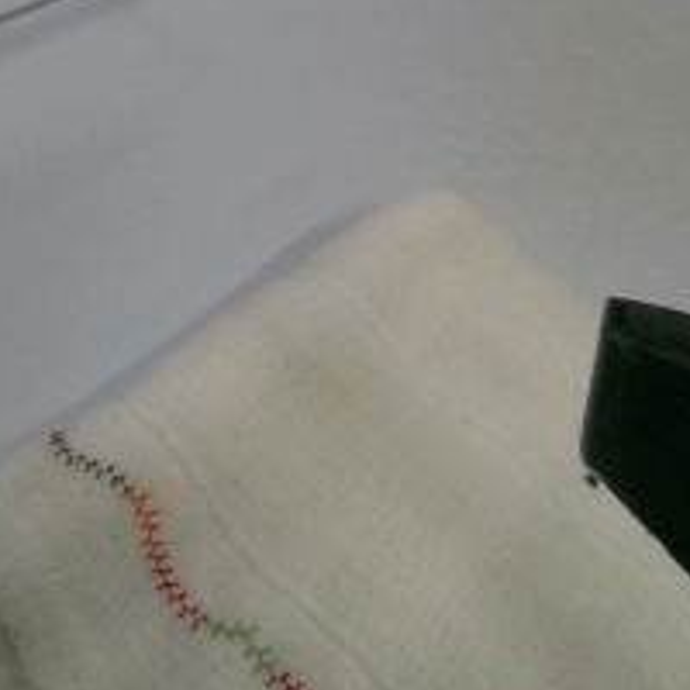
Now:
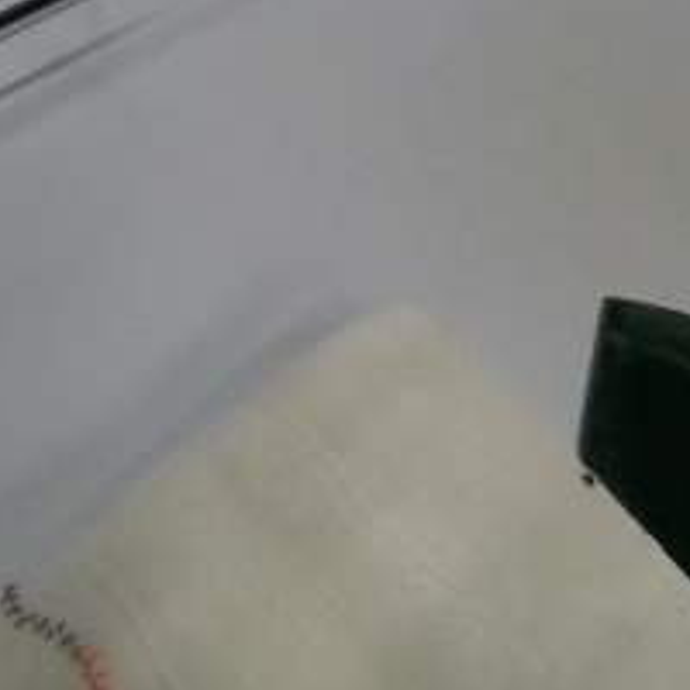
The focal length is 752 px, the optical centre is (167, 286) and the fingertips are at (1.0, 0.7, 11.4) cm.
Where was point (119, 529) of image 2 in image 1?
[165, 383]
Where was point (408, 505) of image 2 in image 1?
[453, 367]
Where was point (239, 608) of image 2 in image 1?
[290, 454]
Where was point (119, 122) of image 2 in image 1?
[146, 38]
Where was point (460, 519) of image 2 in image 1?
[503, 381]
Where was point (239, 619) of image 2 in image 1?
[290, 464]
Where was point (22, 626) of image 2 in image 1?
[73, 464]
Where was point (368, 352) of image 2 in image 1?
[407, 230]
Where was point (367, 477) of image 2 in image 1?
[411, 339]
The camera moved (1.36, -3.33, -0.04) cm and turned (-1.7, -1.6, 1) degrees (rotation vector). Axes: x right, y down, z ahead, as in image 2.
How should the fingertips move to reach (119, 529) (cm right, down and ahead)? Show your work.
Match in image 1: (165, 383)
Lens distortion: small
Without the rotation = (165, 383) rotated by (1.7, 1.6, -1) degrees = (187, 360)
Disparity in y = 360 - 529 = -169 px
Pixels from centre = 360 - 286 = 74 px
Depth = (focal length * move down - pixels from centre * move ahead) / disparity = (752 * (-3.33) - 74 * (-0.04)) / (-169) = (-2504.16 - (-2.96)) / (-169) = -2501.2 / (-169) = 14.8 cm
Right of the camera = (x - centre x) * depth / focal length = (119 - 167) * 14.8 / 752 = -0.9 cm
Down from the camera = (y - centre y) * depth / focal length = (529 - 286) * 14.8 / 752 = 4.8 cm
From the fingertips = (right, down, depth) - fingertips = (-0.9, 4.8, 14.8) - (1.0, 0.7, 11.4) = (-1.9, 4.1, 3.4) cm
Between the fingers? no
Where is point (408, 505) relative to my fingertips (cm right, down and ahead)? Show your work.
Match in image 1: (453, 367)
Lens distortion: small
Without the rotation = (453, 367) rotated by (1.7, 1.6, -1) degrees = (478, 340)
Disparity in y = 340 - 505 = -165 px
Pixels from centre = 340 - 286 = 54 px
Depth = (focal length * move down - pixels from centre * move ahead) / disparity = (752 * (-3.33) - 54 * (-0.04)) / (-165) = (-2504.16 - (-2.16)) / (-165) = -2502 / (-165) = 15.2 cm
Right of the camera = (x - centre x) * depth / focal length = (408 - 167) * 15.2 / 752 = 4.9 cm
Down from the camera = (y - centre y) * depth / focal length = (505 - 286) * 15.2 / 752 = 4.4 cm
From the fingertips = (right, down, depth) - fingertips = (4.9, 4.4, 15.2) - (1.0, 0.7, 11.4) = (3.9, 3.7, 3.8) cm
Between the fingers? no
